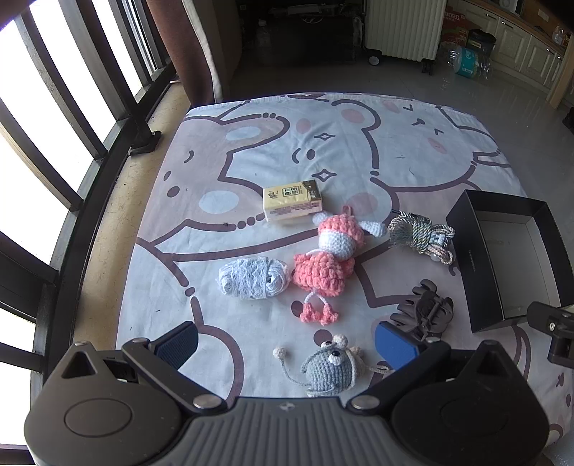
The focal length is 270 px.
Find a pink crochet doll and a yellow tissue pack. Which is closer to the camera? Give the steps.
Pink crochet doll: at (329, 265), depth ≈ 28.3 cm
Yellow tissue pack: at (292, 204), depth ≈ 33.3 cm
Depths: 28.3 < 33.3
Closer: pink crochet doll
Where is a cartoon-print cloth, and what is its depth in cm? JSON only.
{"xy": [251, 150], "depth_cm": 43.6}
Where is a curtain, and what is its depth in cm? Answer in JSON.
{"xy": [190, 47], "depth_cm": 41.7}
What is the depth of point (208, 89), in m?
0.523
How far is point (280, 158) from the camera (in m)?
0.420
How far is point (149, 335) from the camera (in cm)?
31.3
